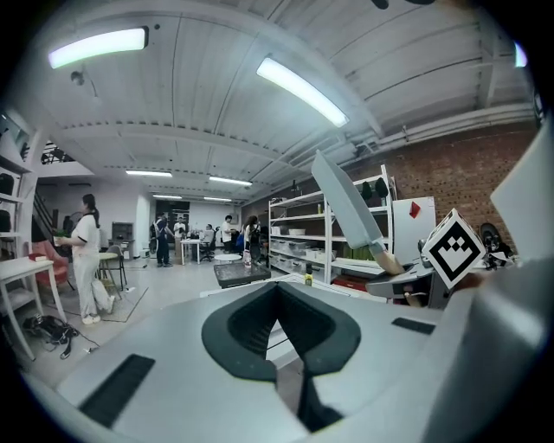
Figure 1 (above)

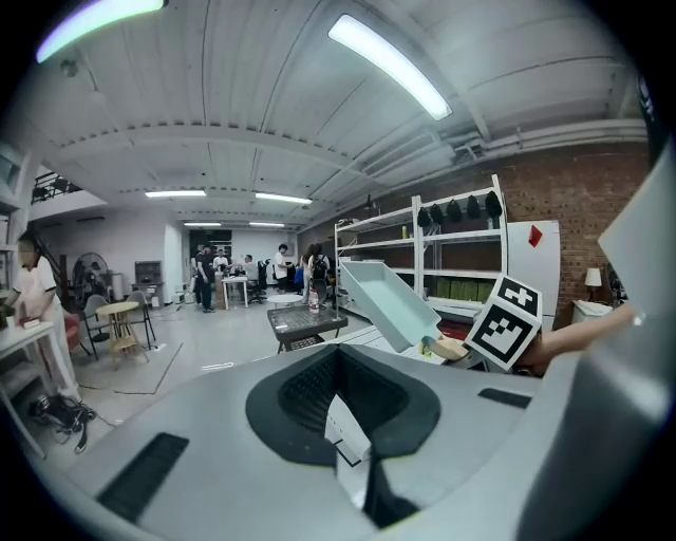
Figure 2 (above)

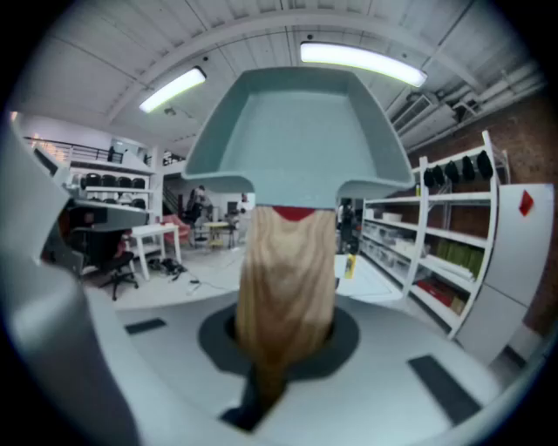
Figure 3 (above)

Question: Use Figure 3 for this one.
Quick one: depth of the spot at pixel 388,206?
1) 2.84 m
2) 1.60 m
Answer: 1

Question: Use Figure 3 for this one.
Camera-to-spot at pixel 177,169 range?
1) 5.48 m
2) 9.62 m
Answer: 1

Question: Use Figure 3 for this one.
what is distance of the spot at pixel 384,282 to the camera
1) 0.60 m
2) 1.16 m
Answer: 1

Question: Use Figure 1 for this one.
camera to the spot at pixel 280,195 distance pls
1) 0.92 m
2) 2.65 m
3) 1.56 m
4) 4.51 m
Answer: 4

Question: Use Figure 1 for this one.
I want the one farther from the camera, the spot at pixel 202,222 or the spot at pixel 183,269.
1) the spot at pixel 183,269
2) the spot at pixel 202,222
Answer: 2

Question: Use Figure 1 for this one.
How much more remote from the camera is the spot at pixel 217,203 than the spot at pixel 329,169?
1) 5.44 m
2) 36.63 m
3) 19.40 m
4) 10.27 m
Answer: 1

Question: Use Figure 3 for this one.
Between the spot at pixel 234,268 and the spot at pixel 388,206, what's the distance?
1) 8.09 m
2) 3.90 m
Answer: 2

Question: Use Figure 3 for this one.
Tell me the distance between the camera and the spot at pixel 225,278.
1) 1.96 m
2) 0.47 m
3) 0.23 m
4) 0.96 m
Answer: 1

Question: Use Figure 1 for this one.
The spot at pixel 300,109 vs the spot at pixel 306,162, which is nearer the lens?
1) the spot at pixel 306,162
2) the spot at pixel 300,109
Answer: 2

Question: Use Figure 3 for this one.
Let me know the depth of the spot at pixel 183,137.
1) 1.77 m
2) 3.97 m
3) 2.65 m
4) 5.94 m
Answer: 3

